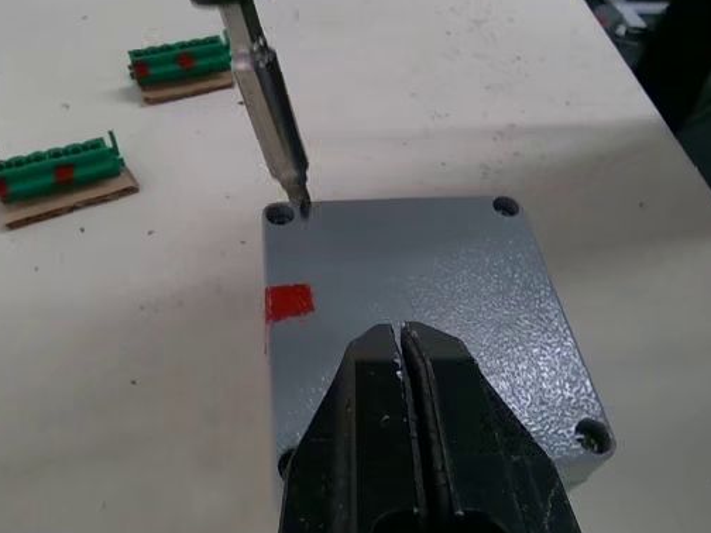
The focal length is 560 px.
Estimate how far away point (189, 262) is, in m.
0.208
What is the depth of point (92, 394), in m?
0.172
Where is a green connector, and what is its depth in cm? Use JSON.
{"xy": [38, 174], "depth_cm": 21.2}
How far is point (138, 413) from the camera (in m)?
0.169
